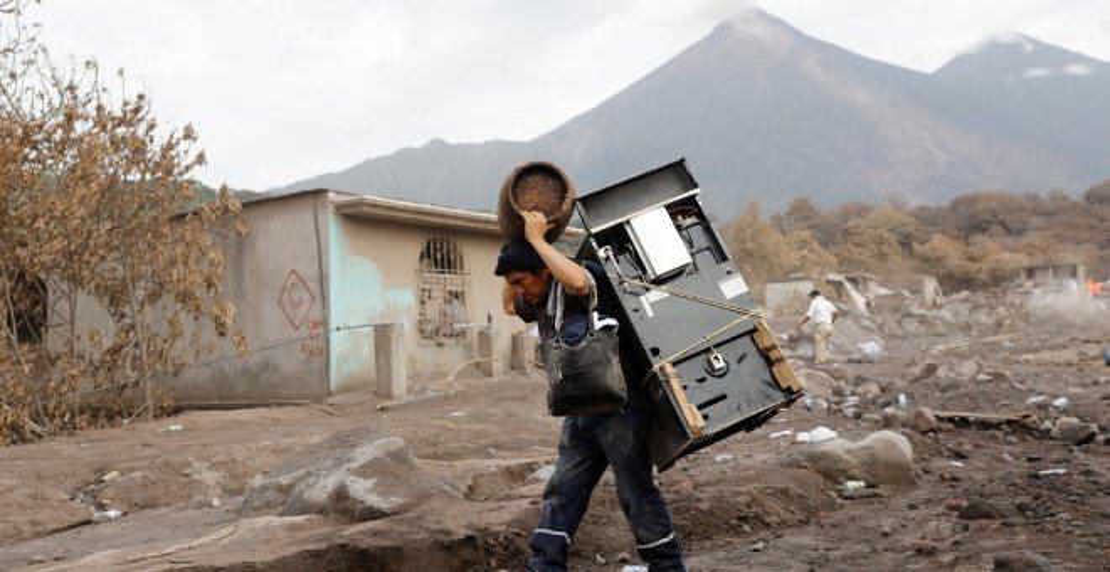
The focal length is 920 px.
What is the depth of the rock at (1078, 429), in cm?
754.9
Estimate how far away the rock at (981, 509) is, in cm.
459.8
